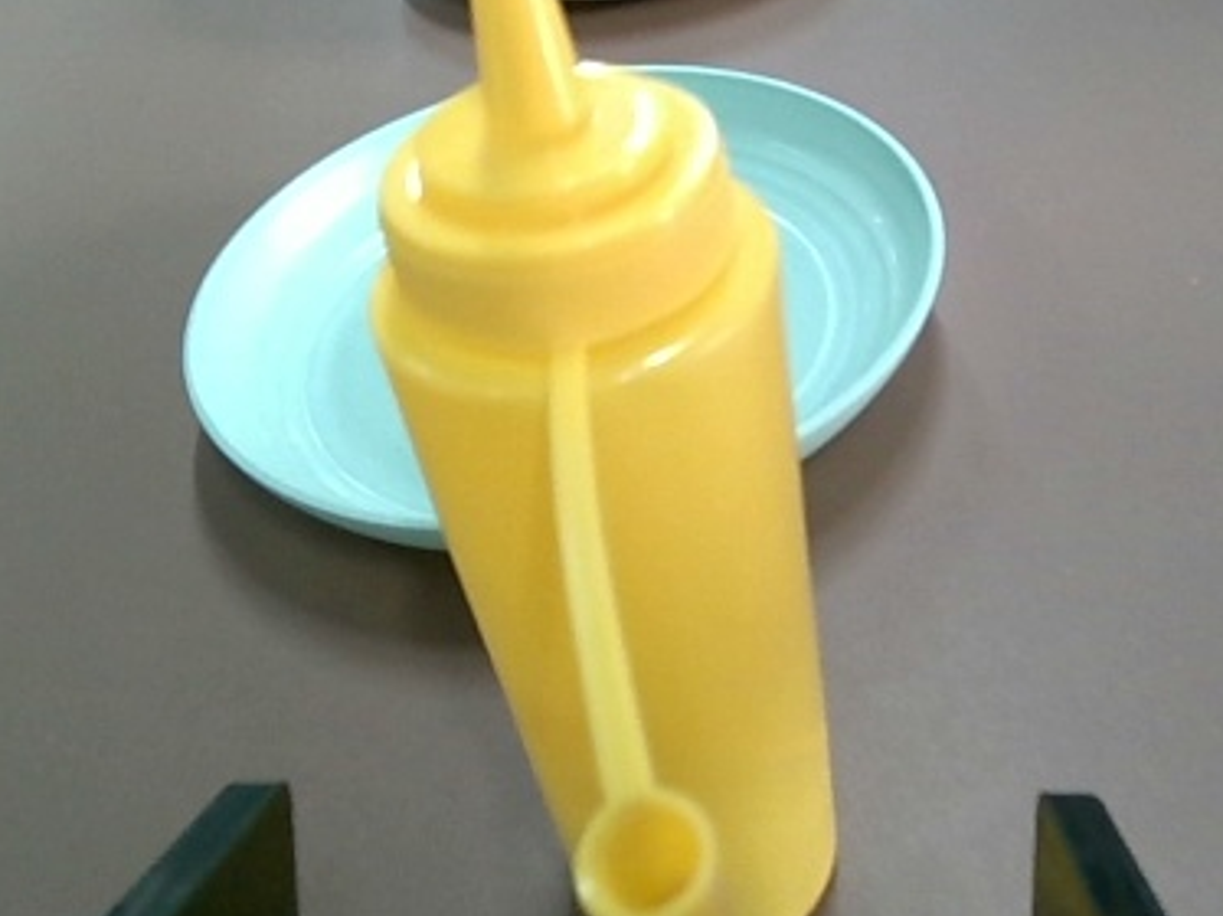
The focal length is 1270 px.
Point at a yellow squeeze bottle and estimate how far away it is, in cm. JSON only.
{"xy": [580, 338], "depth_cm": 12.5}
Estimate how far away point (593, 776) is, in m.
0.178
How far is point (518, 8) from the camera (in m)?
0.123
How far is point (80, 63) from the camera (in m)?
0.518
